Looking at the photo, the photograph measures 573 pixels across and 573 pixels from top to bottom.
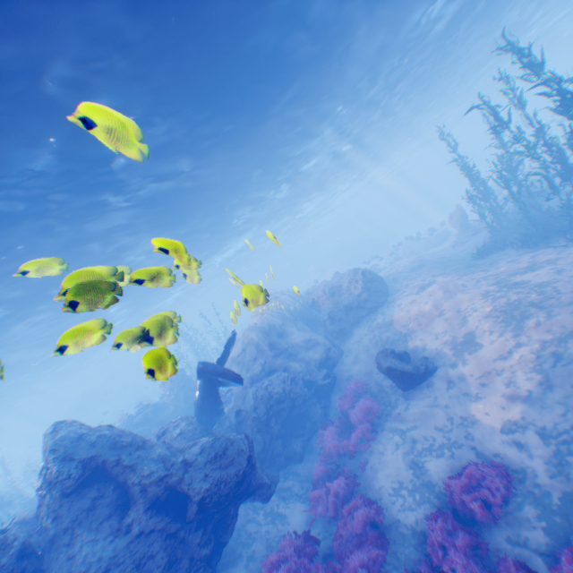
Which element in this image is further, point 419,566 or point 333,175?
point 333,175

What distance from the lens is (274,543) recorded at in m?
8.97

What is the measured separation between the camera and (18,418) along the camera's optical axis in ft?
202

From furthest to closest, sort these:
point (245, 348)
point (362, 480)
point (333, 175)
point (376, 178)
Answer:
1. point (376, 178)
2. point (333, 175)
3. point (245, 348)
4. point (362, 480)

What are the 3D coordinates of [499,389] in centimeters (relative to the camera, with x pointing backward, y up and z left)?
(-838, -300, -622)

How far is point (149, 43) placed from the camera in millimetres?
8156

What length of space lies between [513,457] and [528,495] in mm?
831

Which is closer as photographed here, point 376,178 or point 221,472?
point 221,472

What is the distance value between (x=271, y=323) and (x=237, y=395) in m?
4.92

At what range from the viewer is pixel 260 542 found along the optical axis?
30.0 ft

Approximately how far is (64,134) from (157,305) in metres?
34.0

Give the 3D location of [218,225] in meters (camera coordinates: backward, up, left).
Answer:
(-25.03, 5.36, 5.98)

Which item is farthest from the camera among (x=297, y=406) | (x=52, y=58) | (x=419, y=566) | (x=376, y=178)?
(x=376, y=178)

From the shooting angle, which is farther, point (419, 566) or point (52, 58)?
point (52, 58)

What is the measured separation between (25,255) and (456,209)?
96.7 feet

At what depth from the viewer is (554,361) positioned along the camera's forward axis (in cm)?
766

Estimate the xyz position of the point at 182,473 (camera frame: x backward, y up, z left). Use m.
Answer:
(-8.14, -5.30, 2.96)

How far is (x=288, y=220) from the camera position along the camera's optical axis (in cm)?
4019

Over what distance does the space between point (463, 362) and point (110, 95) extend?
14483 mm

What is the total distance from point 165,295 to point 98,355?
2301 centimetres

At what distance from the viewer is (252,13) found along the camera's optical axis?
9.16m

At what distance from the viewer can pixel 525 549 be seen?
5.84 metres

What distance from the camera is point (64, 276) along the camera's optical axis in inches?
686
